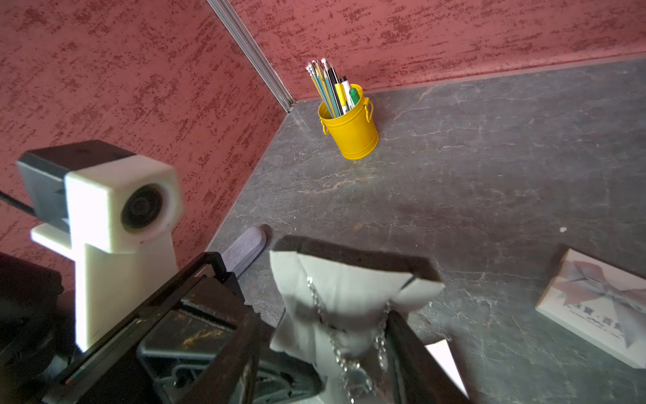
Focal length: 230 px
Q: Looking at the image, how far left or right of the fingertips is the bow? Reply in plain English.
A: 273 millimeters to the right to line up with the bow.
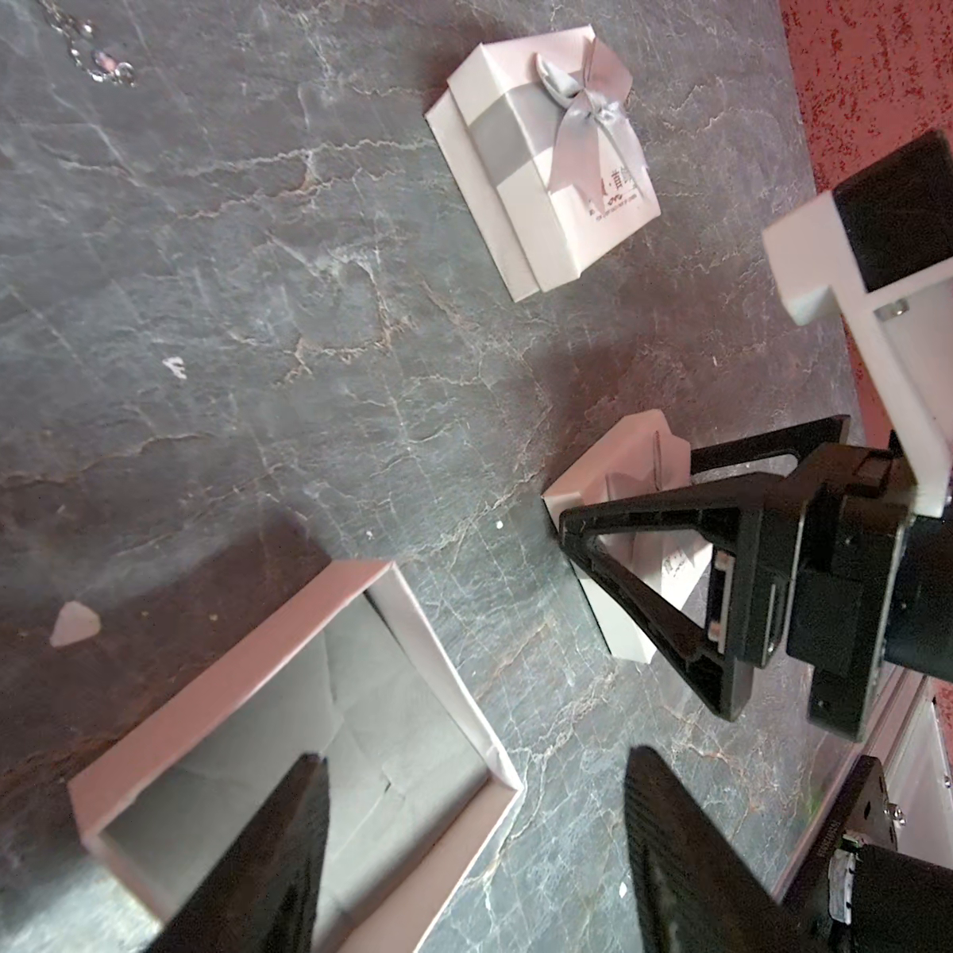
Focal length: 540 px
Q: Looking at the image, how far left or right of the fingertips is the bowed box at (495, 117)? Reply in plain English.
A: 6 millimeters to the right to line up with the bowed box at (495, 117).
